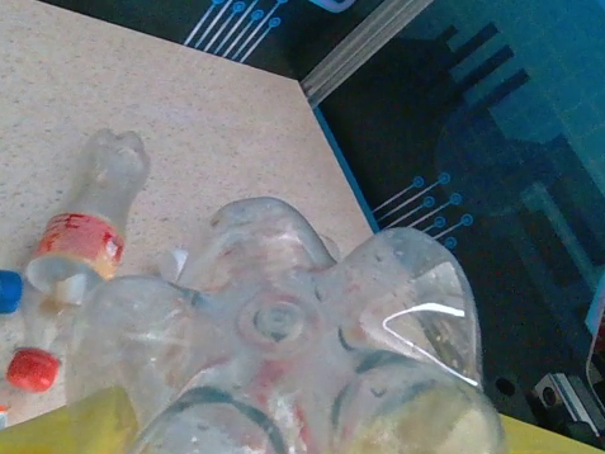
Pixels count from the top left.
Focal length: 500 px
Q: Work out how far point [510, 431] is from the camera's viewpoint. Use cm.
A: 7.6 centimeters
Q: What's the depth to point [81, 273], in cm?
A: 35.3 centimeters
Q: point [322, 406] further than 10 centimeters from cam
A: no
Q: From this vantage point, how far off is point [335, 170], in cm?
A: 82.4 centimeters
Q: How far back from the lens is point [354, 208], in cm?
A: 80.7 centimeters
